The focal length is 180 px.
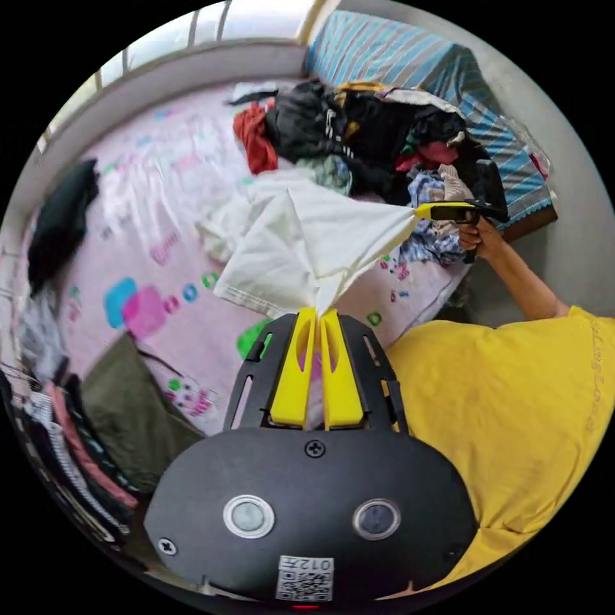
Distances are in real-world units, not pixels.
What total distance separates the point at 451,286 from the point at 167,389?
1250 millimetres

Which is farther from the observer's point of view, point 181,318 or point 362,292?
point 362,292

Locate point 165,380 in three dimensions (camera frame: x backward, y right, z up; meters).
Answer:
(-0.407, -0.427, -0.196)

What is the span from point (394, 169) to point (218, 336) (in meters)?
1.110

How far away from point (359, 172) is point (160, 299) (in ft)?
2.876

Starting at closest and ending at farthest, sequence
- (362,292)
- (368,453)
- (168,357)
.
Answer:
(368,453) → (168,357) → (362,292)

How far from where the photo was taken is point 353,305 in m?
0.593

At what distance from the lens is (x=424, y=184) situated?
600 millimetres

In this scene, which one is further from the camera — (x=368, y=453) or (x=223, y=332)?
(x=223, y=332)

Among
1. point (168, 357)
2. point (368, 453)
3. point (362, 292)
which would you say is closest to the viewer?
point (368, 453)

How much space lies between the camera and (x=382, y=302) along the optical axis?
622 millimetres

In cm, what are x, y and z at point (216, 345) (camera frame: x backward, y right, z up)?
(-45.8, -26.2, -8.9)

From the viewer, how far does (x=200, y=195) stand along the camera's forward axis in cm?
51.6

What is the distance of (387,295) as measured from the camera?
633 millimetres

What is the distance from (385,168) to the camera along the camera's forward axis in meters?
0.700

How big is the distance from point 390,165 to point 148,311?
1234mm

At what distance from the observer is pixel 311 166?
62.8cm

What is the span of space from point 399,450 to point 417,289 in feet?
2.532

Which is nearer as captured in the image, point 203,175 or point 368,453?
point 368,453

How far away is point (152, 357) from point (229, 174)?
2.378ft

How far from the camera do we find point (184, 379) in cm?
42.4

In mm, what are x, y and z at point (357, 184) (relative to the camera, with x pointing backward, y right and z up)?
(-650, 202, 560)

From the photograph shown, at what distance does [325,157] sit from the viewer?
0.607 metres
